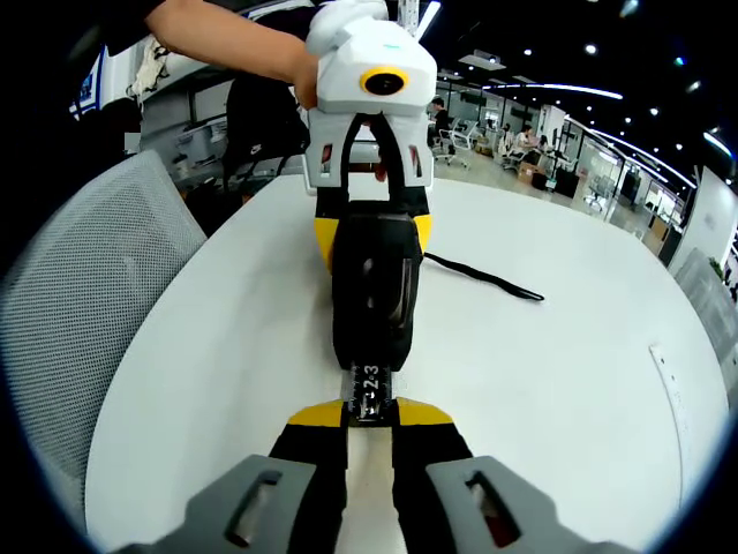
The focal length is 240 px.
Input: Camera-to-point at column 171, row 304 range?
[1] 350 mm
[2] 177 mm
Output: 2
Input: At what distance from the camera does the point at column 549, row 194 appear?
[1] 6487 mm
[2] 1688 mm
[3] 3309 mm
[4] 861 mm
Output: 3
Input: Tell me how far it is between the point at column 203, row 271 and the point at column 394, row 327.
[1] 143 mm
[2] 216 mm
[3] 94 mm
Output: 2
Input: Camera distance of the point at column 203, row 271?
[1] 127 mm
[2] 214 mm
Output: 2
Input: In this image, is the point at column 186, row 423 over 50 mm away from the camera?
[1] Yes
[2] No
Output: 1
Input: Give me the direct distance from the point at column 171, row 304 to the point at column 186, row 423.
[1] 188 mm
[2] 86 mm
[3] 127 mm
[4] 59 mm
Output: 3
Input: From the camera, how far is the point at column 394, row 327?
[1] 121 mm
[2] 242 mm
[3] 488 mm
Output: 1
